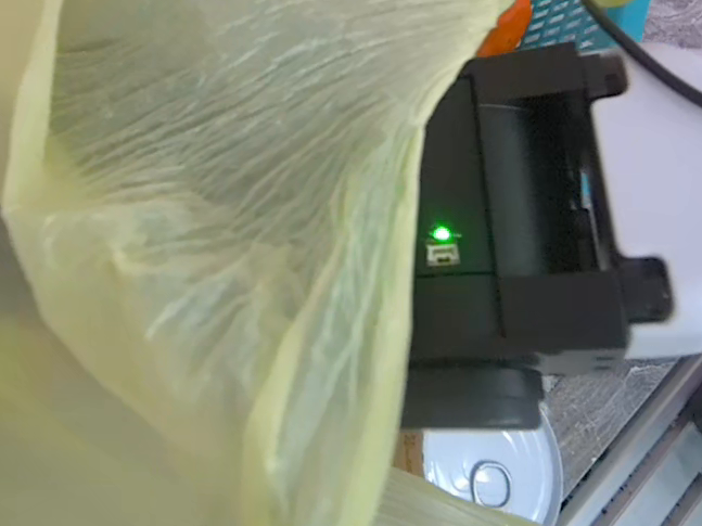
- From where the camera stands, is point [641, 454] or point [625, 238] closer?
= point [625, 238]
- Point [493, 353] — depth (m)?
= 0.165
- Depth comparison between point [655, 475] and point [677, 210]: which is farther?
= point [655, 475]
